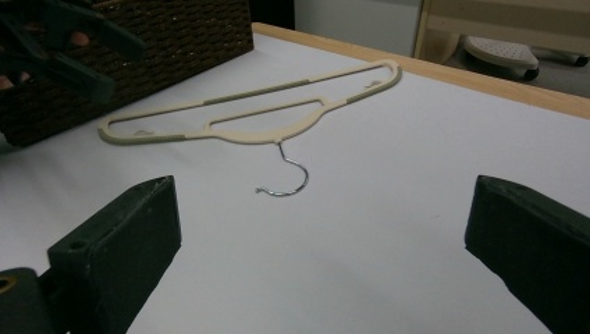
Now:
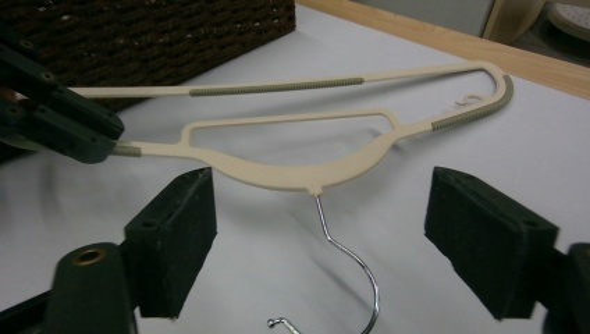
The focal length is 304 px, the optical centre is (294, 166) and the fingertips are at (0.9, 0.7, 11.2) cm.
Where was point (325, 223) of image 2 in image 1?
[284, 154]
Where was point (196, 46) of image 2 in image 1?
[184, 58]
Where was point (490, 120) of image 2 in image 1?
[385, 92]
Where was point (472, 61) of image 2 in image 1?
[378, 61]
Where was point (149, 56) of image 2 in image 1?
[152, 64]
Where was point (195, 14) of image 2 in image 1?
[183, 36]
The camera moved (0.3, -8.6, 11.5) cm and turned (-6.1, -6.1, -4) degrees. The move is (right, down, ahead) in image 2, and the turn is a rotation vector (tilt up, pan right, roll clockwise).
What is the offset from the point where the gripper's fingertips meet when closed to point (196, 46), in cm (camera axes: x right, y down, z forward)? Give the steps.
Same point in image 1: (184, 58)
Lens distortion: small
Without the rotation = (184, 58) rotated by (6.1, 6.1, 4) degrees = (224, 18)
Disparity in x = 224 - 196 = 28 px
Pixels from centre = 224 - 294 = -70 px
Depth = (focal length * move right - pixels from centre * move ahead) / disparity = (304 * 0.3 - (-70) * 11.5) / 28 = (91.2 - (-805)) / 28 = 896.2 / 28 = 32.0 cm
Right of the camera: about -10.4 cm
Down from the camera: about -12.8 cm
From the fingertips = (right, down, depth) - fingertips = (-10.4, -12.8, 32.0) - (0.9, 0.7, 11.2) = (-11.3, -13.5, 20.8) cm
Between the fingers? no
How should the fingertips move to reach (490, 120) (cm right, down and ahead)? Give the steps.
Same point in image 1: (385, 92)
Lens distortion: small
Without the rotation = (385, 92) rotated by (6.1, 6.1, 4) degrees = (432, 61)
Disparity in y = 61 - 120 = -59 px
Pixels from centre = 61 - 166 = -105 px
Depth = (focal length * move down - pixels from centre * move ahead) / disparity = (304 * (-8.6) - (-105) * 11.5) / (-59) = (-2614.4 - (-1207.5)) / (-59) = -1406.9 / (-59) = 23.8 cm
Right of the camera: about 15.6 cm
Down from the camera: about -3.7 cm
From the fingertips = (right, down, depth) - fingertips = (15.6, -3.7, 23.8) - (0.9, 0.7, 11.2) = (14.7, -4.4, 12.6) cm
Between the fingers? no
